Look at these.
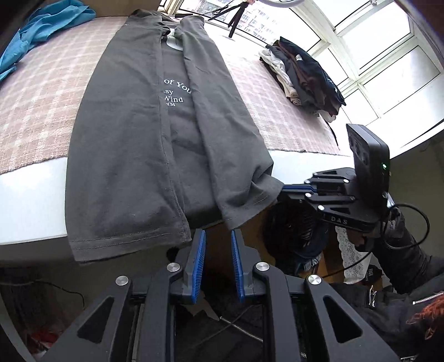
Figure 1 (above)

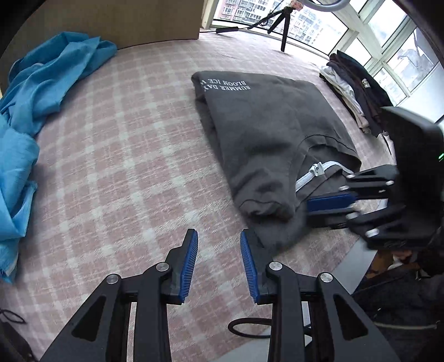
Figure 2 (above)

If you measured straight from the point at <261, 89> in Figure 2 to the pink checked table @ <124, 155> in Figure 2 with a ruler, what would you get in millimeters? 208
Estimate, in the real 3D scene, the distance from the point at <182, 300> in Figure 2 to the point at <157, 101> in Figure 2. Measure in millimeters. 229
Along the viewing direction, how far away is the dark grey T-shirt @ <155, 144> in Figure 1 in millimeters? 167
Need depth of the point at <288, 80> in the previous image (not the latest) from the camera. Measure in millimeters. 404
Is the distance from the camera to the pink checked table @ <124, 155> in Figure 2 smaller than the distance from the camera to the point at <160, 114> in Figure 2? Yep.
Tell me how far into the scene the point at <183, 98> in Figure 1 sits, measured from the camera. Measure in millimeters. 207
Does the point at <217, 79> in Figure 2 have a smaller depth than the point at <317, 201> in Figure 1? Nope.
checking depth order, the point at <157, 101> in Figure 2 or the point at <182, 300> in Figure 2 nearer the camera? point at <182, 300> in Figure 2
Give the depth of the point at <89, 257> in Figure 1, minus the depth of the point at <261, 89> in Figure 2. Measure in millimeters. -119
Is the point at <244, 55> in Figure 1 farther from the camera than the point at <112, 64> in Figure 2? Yep.
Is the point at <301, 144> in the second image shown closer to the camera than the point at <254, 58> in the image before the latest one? Yep.
